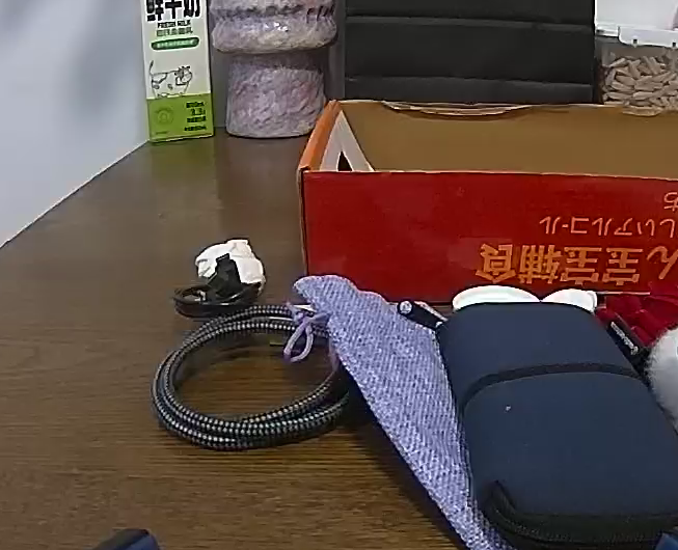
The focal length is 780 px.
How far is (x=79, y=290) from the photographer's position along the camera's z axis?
1.483ft

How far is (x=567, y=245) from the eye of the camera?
15.00 inches

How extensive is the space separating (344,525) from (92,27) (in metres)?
0.838

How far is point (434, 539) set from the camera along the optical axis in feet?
0.782

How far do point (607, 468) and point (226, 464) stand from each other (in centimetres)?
14.0

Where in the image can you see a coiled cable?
(251, 392)

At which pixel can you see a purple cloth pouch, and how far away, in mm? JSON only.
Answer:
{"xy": [394, 376], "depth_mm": 280}

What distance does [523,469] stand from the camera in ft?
0.730

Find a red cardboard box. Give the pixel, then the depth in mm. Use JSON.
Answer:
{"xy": [584, 228], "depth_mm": 377}

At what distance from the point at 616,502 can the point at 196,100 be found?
724 mm

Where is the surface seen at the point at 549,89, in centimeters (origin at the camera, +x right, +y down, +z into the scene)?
(21.4, -19.5, 76.8)

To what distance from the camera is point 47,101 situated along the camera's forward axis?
3.135ft

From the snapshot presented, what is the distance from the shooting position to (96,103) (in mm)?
951

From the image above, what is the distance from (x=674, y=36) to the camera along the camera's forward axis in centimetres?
73.1

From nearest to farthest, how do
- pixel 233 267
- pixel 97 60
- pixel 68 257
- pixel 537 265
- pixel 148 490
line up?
pixel 148 490, pixel 233 267, pixel 537 265, pixel 68 257, pixel 97 60

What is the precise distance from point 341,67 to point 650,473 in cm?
70.8

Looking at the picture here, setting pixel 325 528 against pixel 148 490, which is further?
pixel 148 490

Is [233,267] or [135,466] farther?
[233,267]

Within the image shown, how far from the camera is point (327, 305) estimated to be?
297mm

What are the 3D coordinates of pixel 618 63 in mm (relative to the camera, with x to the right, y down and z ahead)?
(287, -226, 754)

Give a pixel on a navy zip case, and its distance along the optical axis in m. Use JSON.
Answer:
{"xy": [562, 427], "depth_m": 0.239}

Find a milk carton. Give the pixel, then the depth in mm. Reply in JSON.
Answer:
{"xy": [173, 39], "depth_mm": 811}
